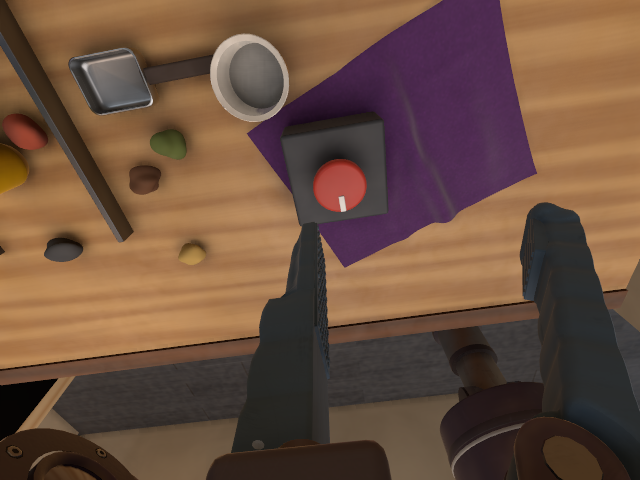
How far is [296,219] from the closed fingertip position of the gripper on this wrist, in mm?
228

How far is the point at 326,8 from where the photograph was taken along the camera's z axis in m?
0.304

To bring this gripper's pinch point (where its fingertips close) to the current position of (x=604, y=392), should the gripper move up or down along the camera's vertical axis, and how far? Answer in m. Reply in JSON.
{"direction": "down", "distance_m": 0.038}

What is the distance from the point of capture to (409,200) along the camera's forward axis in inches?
16.28

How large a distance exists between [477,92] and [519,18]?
73 millimetres

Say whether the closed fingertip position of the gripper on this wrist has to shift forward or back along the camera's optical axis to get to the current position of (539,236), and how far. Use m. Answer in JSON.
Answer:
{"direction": "back", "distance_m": 0.058}

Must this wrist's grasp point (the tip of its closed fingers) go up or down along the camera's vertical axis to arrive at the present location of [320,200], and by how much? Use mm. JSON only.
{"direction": "up", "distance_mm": 45}

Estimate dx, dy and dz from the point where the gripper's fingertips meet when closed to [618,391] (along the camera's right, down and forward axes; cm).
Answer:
(7.7, 3.7, -12.4)

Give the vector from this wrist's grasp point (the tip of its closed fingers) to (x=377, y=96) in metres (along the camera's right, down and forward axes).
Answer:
(0.063, -0.164, 0.136)

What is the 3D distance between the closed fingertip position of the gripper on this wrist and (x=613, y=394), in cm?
15.0

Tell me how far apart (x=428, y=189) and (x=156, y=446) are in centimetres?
253.2

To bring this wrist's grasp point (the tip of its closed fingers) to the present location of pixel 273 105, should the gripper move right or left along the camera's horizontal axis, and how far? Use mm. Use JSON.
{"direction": "left", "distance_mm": 55}

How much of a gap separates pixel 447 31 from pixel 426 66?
1.39 inches

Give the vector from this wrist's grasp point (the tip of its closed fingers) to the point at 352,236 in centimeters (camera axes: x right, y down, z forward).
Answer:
(4.6, -0.8, 23.8)

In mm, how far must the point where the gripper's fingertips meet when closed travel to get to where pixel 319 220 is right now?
164

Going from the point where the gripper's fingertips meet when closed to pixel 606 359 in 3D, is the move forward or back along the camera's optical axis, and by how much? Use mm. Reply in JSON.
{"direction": "back", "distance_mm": 116}

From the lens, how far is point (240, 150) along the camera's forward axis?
0.375 meters

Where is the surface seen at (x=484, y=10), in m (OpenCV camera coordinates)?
(0.166, -0.232, 0.306)

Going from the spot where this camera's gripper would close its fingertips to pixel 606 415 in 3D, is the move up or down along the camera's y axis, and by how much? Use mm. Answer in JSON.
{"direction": "down", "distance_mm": 41}

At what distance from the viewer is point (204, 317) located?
521 millimetres
